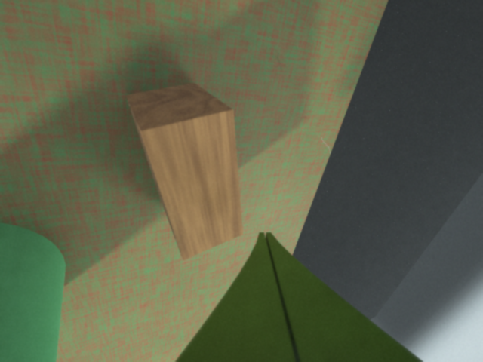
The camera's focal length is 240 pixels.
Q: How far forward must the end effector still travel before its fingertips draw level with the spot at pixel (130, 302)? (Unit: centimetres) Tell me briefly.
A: 5.7 cm or so.
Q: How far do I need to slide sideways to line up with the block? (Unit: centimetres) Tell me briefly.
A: Best guess: 3.2 cm left.
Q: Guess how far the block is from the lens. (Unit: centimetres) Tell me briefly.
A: Roughly 9.8 cm.
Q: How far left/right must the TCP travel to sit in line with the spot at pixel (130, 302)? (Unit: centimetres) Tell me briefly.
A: 10.1 cm left, approximately.
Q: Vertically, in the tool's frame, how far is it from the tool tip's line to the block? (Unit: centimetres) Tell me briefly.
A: Around 4.5 cm up, I think.
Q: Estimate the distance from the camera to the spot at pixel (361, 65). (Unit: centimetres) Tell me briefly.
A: Depth: 17.9 cm.
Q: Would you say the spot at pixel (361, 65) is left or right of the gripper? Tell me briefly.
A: Confirmed: right.
